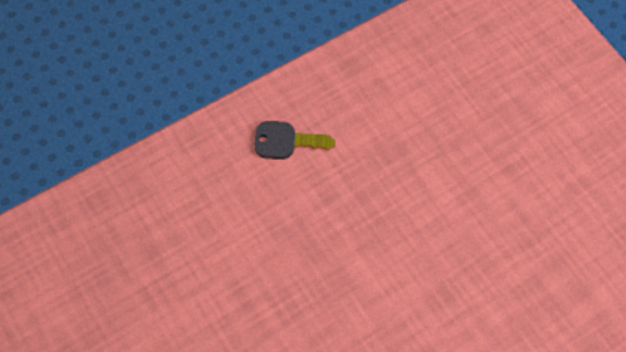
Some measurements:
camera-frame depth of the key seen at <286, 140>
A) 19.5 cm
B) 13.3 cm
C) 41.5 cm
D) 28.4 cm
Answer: C) 41.5 cm
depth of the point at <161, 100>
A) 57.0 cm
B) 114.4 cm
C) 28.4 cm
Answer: B) 114.4 cm
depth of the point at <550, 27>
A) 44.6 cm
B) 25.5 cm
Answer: A) 44.6 cm
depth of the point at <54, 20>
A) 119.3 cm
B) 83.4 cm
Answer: A) 119.3 cm
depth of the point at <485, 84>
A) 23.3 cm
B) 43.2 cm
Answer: B) 43.2 cm
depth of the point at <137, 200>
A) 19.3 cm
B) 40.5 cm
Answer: B) 40.5 cm
